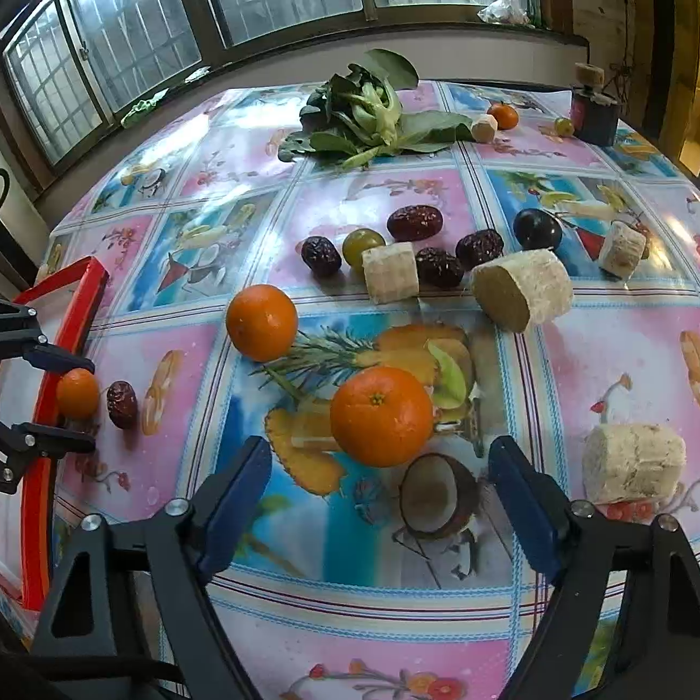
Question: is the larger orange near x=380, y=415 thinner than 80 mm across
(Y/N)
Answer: Y

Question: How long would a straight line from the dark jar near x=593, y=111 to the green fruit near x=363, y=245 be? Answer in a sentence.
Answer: The dark jar near x=593, y=111 and the green fruit near x=363, y=245 are 290 mm apart.

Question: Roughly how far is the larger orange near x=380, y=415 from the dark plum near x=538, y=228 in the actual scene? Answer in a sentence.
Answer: The larger orange near x=380, y=415 and the dark plum near x=538, y=228 sit about 124 mm from each other.

